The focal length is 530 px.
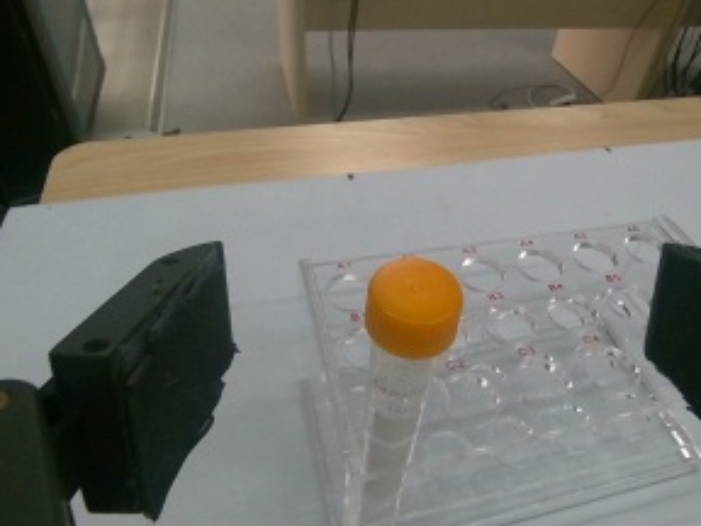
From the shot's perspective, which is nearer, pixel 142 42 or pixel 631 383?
pixel 631 383

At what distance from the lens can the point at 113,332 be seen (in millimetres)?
67

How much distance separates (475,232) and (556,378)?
166mm

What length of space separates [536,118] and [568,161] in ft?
0.344

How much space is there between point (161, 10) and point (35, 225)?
2526mm

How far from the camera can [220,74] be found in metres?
2.005

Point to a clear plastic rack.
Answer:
(563, 373)

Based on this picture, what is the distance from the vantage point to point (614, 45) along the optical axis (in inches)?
68.44

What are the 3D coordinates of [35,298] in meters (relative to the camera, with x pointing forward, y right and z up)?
(0.267, -0.153, -0.017)

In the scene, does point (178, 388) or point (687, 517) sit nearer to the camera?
point (178, 388)

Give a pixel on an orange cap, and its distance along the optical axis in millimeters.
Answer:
(412, 325), 107 millimeters

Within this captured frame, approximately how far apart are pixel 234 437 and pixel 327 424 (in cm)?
3.7

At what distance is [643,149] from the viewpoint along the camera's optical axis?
15.37 inches

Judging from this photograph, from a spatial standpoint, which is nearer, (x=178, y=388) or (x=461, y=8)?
(x=178, y=388)

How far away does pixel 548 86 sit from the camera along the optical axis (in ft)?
6.652

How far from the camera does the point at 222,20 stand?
2395mm

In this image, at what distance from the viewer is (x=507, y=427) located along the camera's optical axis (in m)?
0.148

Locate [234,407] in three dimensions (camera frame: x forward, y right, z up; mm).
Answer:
(226, -48, -61)

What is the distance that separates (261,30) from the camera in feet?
7.653
